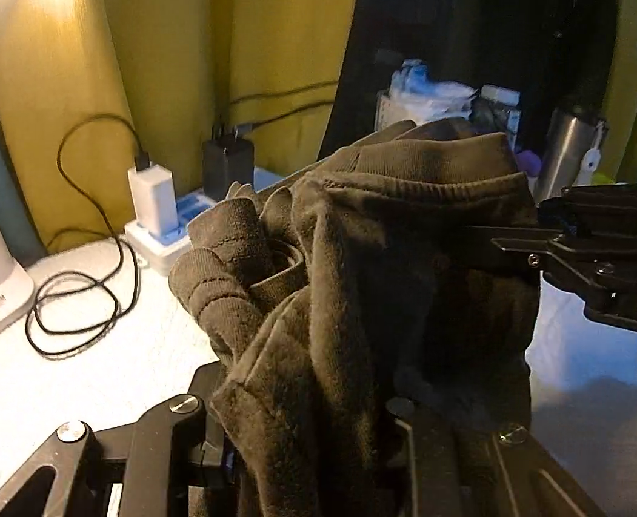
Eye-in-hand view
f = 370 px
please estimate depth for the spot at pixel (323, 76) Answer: It's roughly 0.374 metres from the lens.
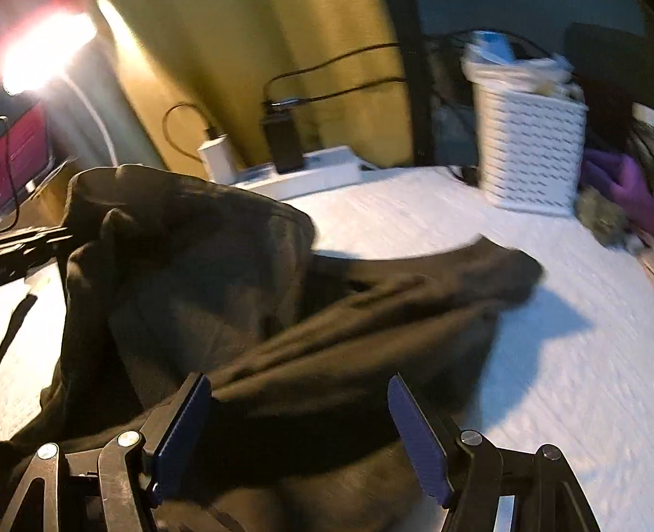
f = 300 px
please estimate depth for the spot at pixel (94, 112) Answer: It's roughly 0.301 metres from the lens.
